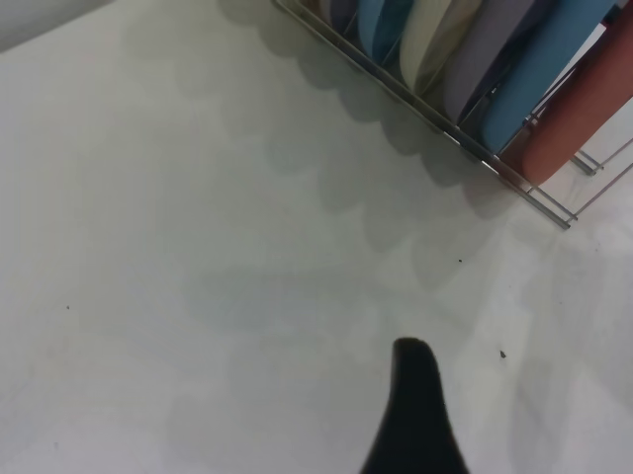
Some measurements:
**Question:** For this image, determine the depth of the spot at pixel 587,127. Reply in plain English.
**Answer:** The camera is 36.7 cm from the spot at pixel 587,127.

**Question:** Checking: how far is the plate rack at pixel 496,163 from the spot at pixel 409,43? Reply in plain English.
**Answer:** 12.5 cm or so.

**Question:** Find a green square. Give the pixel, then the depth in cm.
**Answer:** There isn't a green square in this view.

